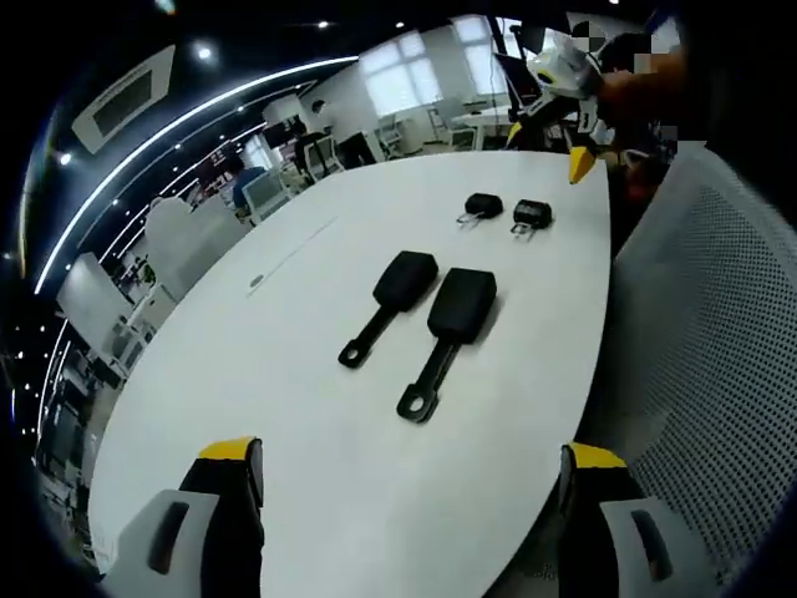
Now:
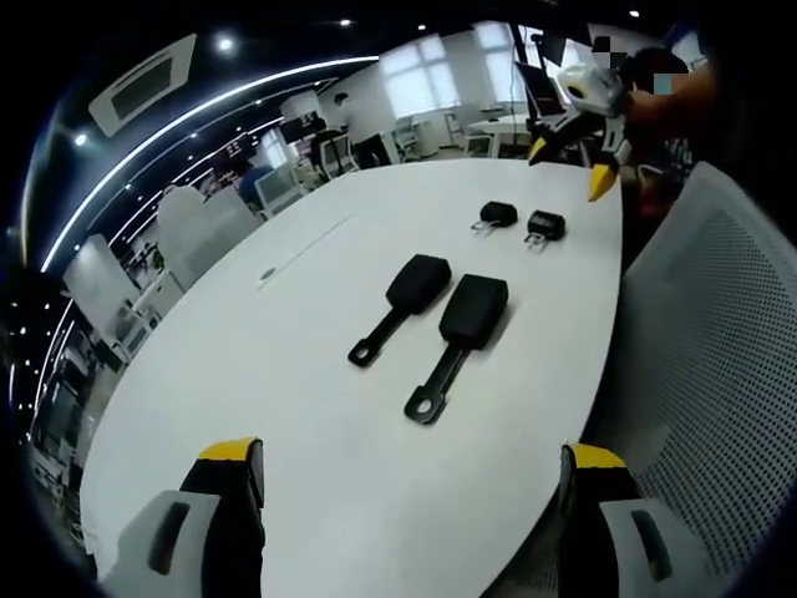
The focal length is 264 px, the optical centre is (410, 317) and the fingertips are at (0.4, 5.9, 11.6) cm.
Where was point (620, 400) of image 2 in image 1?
[616, 388]
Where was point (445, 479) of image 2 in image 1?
[441, 478]
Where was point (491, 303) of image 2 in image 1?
[479, 296]
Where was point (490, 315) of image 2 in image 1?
[479, 308]
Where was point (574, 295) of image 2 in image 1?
[564, 283]
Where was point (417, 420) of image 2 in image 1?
[410, 419]
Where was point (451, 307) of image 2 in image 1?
[439, 302]
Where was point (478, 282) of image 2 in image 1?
[466, 275]
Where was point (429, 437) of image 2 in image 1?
[422, 436]
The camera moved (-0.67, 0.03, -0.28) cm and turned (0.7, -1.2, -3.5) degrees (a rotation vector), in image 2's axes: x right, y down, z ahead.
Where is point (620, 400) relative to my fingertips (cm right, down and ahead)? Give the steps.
In image 1: (616, 388)
Lens distortion: too large to triangulate
Depth by eye: about 16.9 cm
Right of the camera: about 18.4 cm
Down from the camera: about 7.3 cm
Offset = (right, down, depth) - fingertips = (18.4, 7.3, 16.9) - (0.4, 5.9, 11.6) = (18.0, 1.4, 5.3) cm
Would closing now pinch that exact spot? no
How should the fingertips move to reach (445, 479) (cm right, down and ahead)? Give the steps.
In image 1: (441, 478)
Lens distortion: too large to triangulate
Depth by eye: about 16.5 cm
Right of the camera: about 2.5 cm
Down from the camera: about 11.7 cm
Offset = (right, down, depth) - fingertips = (2.5, 11.7, 16.5) - (0.4, 5.9, 11.6) = (2.1, 5.8, 4.9) cm
Would closing now pinch that exact spot? no
